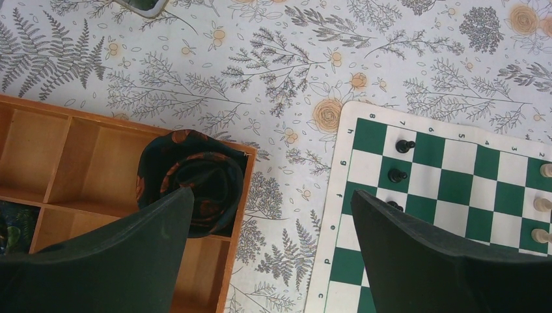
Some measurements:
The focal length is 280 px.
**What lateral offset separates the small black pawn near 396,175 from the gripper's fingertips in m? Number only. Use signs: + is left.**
-0.137

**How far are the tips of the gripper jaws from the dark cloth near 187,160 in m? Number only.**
0.122

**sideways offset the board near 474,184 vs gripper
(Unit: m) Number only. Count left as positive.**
-0.237

